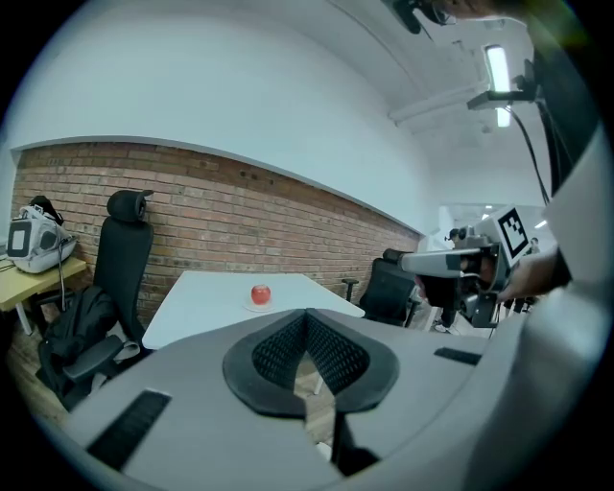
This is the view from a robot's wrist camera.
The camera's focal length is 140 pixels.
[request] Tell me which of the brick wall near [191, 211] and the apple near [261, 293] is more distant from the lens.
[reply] brick wall
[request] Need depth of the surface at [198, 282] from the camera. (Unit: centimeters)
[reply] 59.4
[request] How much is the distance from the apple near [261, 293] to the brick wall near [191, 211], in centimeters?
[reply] 61.2
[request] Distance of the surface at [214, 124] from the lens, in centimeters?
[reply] 54.0
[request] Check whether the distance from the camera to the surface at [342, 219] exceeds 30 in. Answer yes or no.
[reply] yes
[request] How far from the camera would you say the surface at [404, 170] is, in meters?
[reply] 1.582
